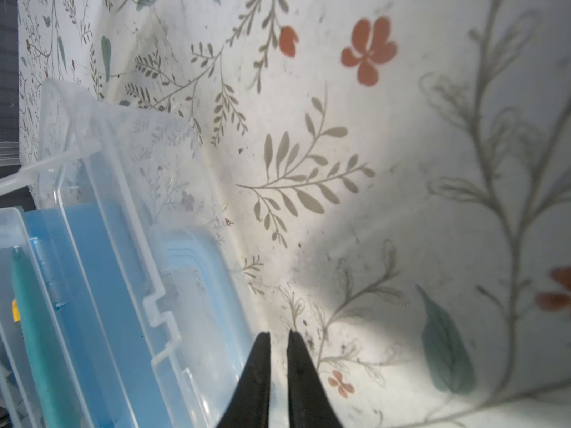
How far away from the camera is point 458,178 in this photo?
2.63 inches

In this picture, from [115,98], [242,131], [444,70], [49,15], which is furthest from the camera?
[49,15]

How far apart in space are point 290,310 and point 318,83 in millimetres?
95

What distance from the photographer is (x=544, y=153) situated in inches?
2.21

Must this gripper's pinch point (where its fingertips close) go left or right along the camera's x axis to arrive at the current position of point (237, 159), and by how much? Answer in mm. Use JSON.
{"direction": "left", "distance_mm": 21}

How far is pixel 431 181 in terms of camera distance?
2.79 inches

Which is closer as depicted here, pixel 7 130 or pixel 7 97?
pixel 7 97

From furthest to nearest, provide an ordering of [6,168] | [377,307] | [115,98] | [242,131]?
[6,168] > [115,98] > [242,131] > [377,307]

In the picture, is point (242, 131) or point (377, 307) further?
point (242, 131)

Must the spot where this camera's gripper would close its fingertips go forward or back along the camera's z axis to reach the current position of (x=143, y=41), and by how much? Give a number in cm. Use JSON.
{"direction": "forward", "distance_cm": 4.9}

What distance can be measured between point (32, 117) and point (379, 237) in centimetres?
60.7

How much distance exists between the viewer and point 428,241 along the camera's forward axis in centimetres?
7.5

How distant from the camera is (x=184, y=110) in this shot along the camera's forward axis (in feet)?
0.446

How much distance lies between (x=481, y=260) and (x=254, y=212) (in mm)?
88

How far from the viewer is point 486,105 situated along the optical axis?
0.060 metres

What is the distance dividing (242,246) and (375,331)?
74 mm

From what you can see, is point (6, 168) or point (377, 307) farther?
point (6, 168)

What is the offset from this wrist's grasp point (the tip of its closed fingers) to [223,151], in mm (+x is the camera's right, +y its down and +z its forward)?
(-29, -79, 28)

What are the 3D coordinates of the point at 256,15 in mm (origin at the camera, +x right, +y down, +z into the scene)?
(-12, -73, 93)

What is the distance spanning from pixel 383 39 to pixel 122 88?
190mm

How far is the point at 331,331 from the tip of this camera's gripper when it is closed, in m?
0.027

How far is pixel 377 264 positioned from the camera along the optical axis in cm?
8.7

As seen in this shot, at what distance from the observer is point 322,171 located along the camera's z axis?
9.2cm

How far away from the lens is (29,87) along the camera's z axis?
0.371m

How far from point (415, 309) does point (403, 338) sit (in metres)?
0.013

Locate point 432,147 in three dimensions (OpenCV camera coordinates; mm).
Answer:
(41, -18, 69)

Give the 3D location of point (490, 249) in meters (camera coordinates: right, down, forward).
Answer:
(0.055, 0.009, 0.066)
